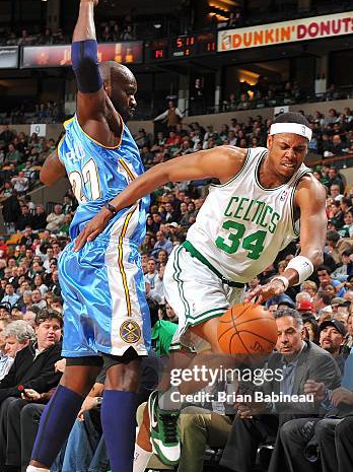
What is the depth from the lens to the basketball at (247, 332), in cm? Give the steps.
Opposite edges: (217, 328), (277, 328)
Physical size across the view: about 27.5 cm
Size in the image = 277 - 217 = 60 px
Focal length: about 1000 px
Distance = focal length * physical size / size in the image = 1000 * 27.5 / 60 = 458.3 cm
